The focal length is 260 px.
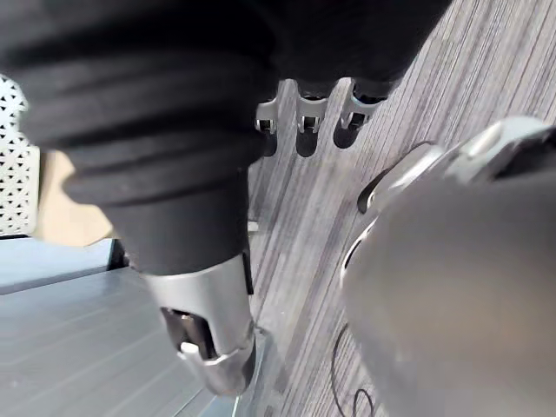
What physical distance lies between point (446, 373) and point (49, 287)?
76.2 centimetres

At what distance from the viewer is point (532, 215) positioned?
2.57 inches

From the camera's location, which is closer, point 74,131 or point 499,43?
point 74,131

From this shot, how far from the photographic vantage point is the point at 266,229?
2.044 feet

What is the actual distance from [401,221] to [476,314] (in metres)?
0.043

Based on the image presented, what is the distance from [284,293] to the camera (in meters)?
0.611

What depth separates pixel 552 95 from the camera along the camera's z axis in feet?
1.432

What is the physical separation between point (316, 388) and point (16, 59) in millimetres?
703

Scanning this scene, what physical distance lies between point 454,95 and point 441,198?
1.754 ft

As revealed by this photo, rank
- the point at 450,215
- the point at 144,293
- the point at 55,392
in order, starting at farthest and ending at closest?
1. the point at 144,293
2. the point at 55,392
3. the point at 450,215

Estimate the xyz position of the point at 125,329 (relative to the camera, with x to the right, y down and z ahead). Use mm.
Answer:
(-285, 217, 510)

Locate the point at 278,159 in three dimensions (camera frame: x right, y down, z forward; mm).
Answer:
(16, -137, 606)

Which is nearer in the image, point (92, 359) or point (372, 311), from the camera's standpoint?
point (372, 311)

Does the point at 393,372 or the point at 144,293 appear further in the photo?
the point at 144,293

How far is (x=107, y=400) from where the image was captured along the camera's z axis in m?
0.353

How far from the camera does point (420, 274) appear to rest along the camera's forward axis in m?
0.080

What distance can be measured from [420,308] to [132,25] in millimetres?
90

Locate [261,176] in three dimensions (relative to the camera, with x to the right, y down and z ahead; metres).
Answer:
(-0.023, -0.099, 0.621)

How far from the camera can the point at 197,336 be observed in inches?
2.60

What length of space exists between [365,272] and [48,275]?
2.497ft

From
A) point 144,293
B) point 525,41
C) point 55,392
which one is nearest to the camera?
point 55,392

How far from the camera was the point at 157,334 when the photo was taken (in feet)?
1.711

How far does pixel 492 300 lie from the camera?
0.061m
